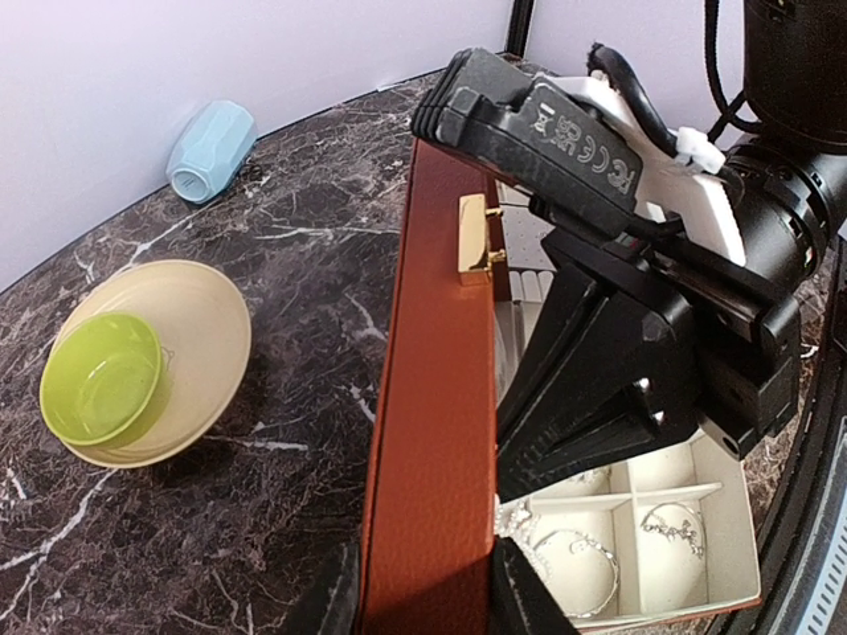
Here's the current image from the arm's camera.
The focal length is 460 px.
### Q: lateral offset of the green bowl at x=101, y=373 from the end effector's fingertips.
A. 26 centimeters right B. 26 centimeters left
B. 26 centimeters left

### How far is the green bowl at x=101, y=373 from me, looking through this camera?
A. 198 centimeters B. 107 centimeters C. 31 centimeters D. 58 centimeters
C. 31 centimeters

### Relative to the hand, does the plate at x=199, y=314 fall on the left or right?
A. right B. left
B. left

### Given the gripper's current pointing direction, how far ahead of the fingertips is the plate at x=199, y=314?
A. 15 centimeters B. 27 centimeters
B. 27 centimeters

